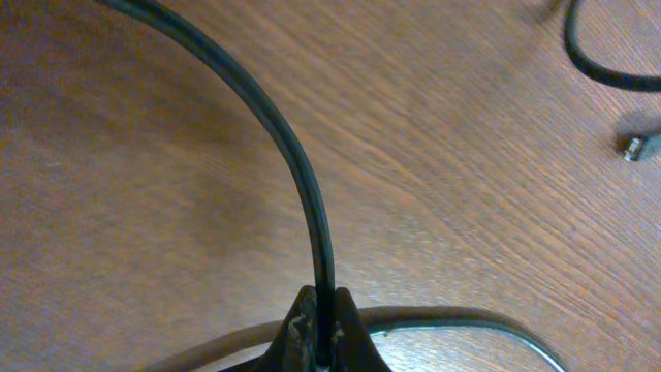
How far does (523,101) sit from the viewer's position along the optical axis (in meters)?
0.17

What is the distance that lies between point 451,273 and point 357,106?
9.3 centimetres

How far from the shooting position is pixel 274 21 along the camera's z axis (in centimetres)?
13.1

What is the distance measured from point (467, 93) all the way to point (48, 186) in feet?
0.57

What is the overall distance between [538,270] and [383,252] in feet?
0.32

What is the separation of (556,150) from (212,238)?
0.591 feet

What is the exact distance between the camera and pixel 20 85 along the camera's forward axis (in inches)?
4.25

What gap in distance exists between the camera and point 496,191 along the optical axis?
0.558 feet

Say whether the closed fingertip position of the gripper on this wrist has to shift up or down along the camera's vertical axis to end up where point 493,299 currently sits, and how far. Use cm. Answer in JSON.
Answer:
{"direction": "down", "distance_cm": 2.5}

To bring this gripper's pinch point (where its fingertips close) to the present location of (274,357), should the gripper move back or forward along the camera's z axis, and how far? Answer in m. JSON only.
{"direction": "back", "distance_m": 0.035}

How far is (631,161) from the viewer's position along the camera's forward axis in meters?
0.20

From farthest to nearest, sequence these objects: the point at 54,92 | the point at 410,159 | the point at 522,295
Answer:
the point at 522,295 → the point at 410,159 → the point at 54,92

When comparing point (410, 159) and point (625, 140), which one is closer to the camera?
point (410, 159)

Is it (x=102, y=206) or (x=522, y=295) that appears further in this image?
(x=522, y=295)

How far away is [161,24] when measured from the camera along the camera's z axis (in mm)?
111

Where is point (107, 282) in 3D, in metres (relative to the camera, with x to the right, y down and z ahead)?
(-0.081, 0.035, 0.120)

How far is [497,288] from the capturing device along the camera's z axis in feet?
0.57

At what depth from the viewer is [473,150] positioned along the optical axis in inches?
6.44

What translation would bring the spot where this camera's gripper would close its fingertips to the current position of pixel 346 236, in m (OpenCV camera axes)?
(0.007, -0.012, 0.051)

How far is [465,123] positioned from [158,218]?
140mm

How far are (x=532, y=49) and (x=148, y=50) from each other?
0.18 m

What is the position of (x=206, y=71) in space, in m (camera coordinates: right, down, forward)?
(-0.047, -0.043, 0.124)

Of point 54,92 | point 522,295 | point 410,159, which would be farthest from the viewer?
point 522,295

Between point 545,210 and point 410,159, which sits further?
point 545,210

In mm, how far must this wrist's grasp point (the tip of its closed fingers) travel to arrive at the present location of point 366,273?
58

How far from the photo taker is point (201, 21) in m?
0.12

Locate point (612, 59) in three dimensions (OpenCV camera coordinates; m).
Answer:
(0.160, -0.072, 0.188)
